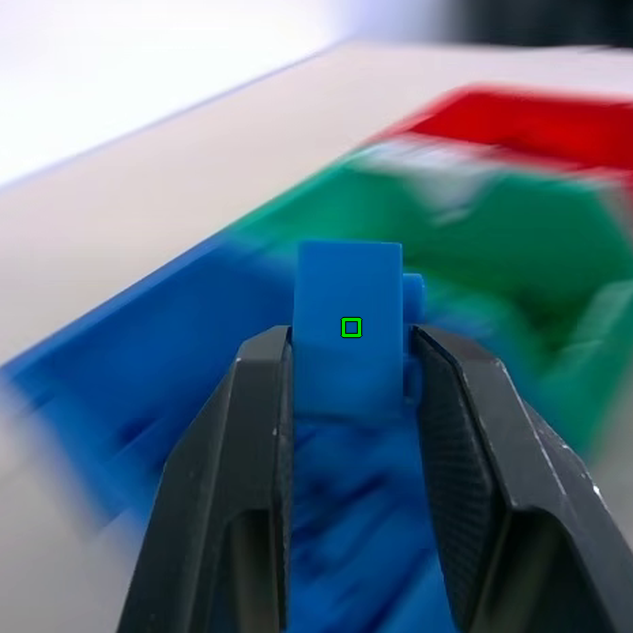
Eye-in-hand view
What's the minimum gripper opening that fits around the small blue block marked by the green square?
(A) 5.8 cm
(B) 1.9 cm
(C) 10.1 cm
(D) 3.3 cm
B
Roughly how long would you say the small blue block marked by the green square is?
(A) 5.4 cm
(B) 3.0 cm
B
